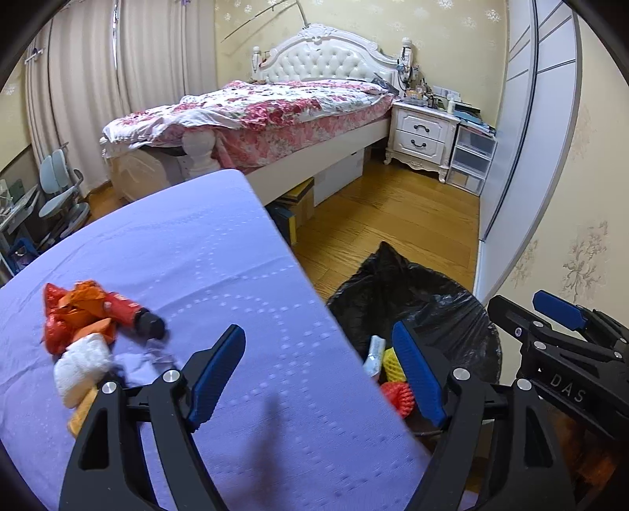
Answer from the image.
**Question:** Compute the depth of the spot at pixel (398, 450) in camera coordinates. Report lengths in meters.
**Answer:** 0.099 meters

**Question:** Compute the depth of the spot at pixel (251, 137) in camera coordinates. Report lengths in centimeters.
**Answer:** 67.7 centimeters

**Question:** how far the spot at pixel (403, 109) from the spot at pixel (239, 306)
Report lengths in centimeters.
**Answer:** 189.1 centimeters

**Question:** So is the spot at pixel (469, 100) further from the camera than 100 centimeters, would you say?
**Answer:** yes

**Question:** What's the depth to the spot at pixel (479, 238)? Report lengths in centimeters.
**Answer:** 115.9 centimeters

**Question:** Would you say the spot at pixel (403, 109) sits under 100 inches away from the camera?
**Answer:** yes

